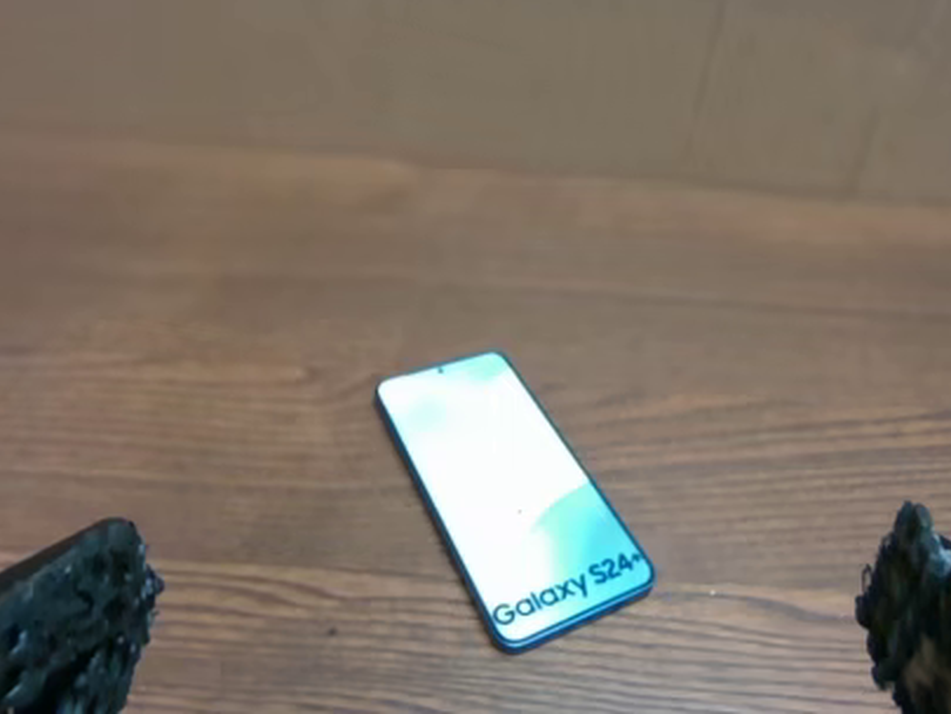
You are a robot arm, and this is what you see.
How wide is the phone at column 550, row 557 where the fingers would close on it in millimetres? Leave out the unit.
72
How far away does the phone at column 550, row 557 sit from the point where this was shot in millimetres? Leave out the unit.
320
